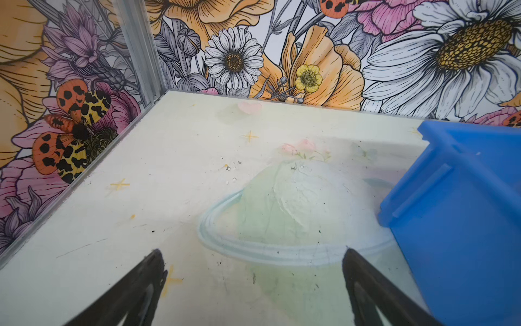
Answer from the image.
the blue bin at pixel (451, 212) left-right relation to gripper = Right.
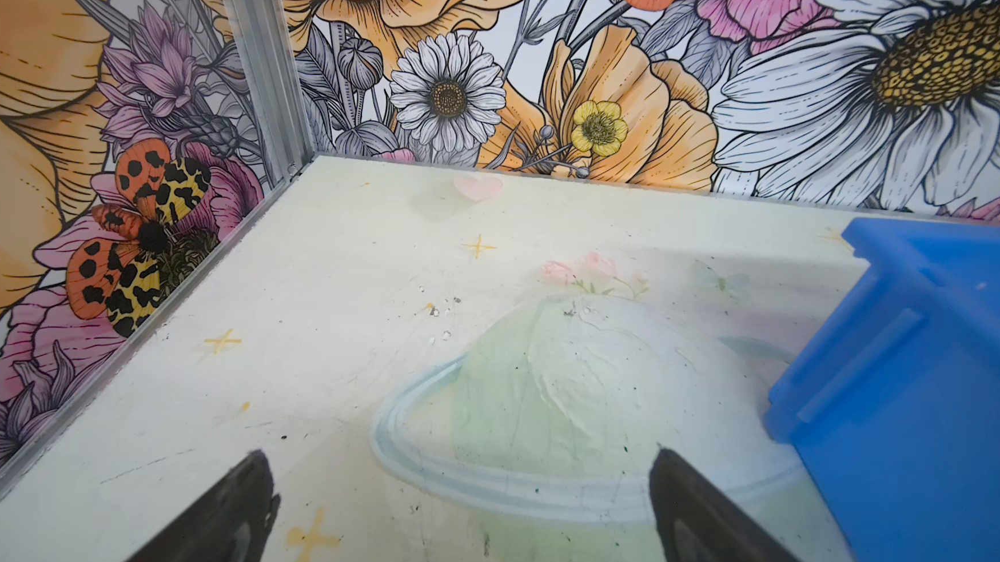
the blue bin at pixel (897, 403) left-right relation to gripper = Right.
